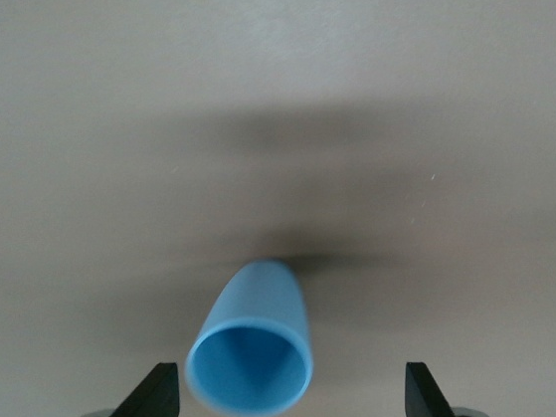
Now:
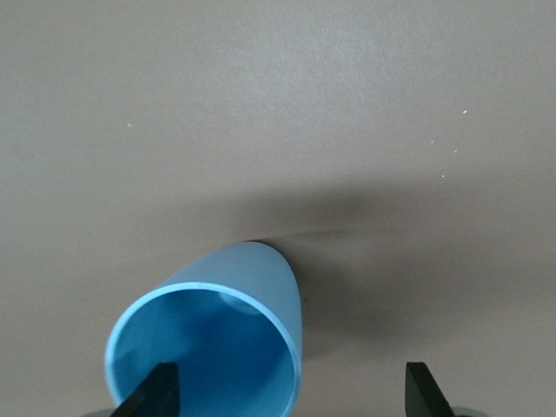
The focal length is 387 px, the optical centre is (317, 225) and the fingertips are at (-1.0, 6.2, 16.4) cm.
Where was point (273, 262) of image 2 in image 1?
[278, 275]
